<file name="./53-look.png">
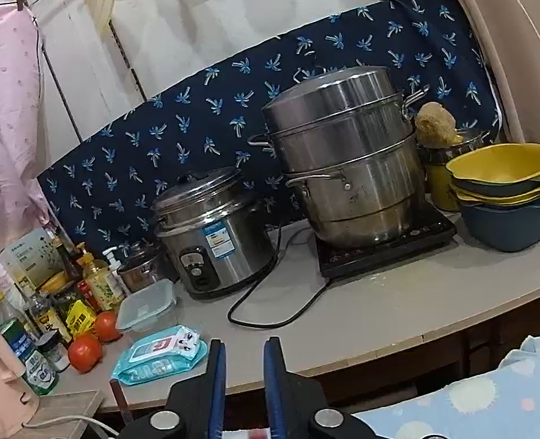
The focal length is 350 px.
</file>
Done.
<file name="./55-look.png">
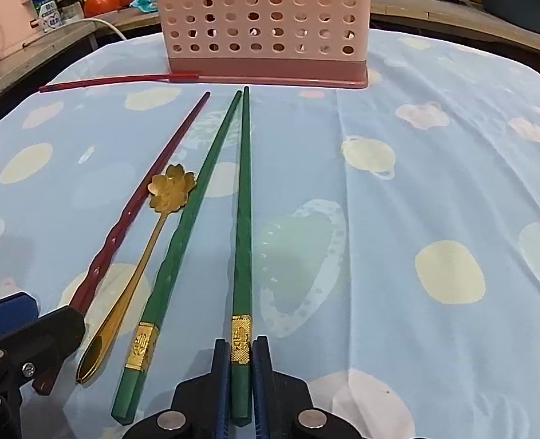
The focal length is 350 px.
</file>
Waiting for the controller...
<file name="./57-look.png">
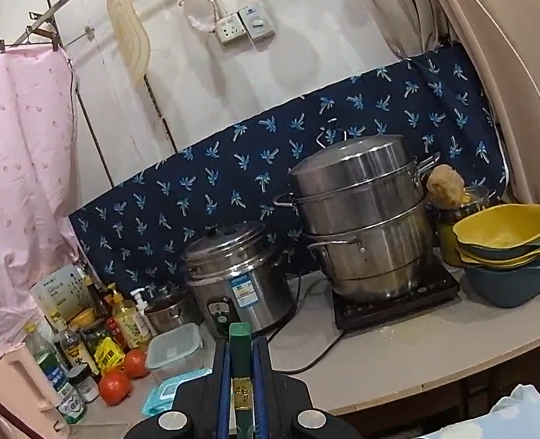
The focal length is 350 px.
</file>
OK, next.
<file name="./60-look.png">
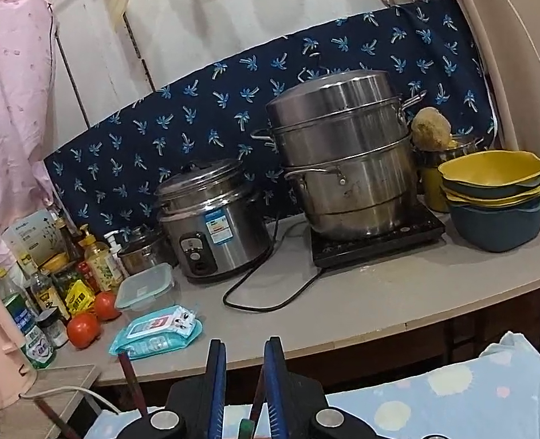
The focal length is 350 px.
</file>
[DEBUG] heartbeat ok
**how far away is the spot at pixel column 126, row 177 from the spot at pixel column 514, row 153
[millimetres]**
around 1098 millimeters

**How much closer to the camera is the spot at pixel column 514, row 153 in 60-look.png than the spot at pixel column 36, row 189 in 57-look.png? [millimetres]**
353 millimeters

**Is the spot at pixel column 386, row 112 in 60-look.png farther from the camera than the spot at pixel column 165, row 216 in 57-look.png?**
no

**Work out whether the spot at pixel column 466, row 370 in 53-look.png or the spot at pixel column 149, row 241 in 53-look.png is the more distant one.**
the spot at pixel column 149, row 241 in 53-look.png

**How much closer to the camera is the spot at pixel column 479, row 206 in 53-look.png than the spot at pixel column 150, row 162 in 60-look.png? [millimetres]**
530 millimeters

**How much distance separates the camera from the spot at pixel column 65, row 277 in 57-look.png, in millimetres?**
around 1079 millimeters

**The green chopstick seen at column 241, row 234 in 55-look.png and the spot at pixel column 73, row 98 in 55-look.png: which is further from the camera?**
the spot at pixel column 73, row 98 in 55-look.png

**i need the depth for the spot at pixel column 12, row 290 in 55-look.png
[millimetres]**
around 146 millimeters

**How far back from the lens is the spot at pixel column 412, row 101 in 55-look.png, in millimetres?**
around 259 millimeters

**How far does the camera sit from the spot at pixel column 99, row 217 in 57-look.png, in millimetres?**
around 1146 millimeters

